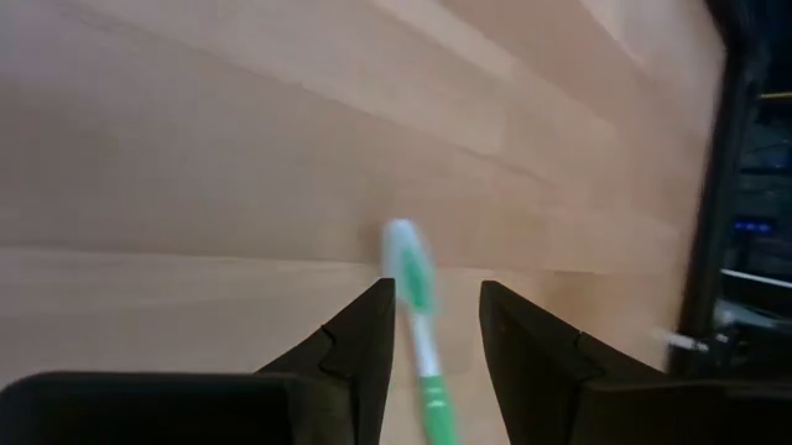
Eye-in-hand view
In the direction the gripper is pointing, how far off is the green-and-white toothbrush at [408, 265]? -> About 3 cm
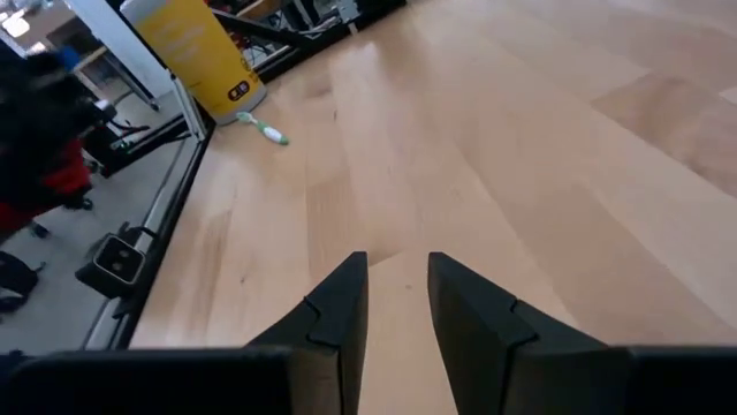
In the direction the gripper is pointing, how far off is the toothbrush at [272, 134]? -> About 39 cm
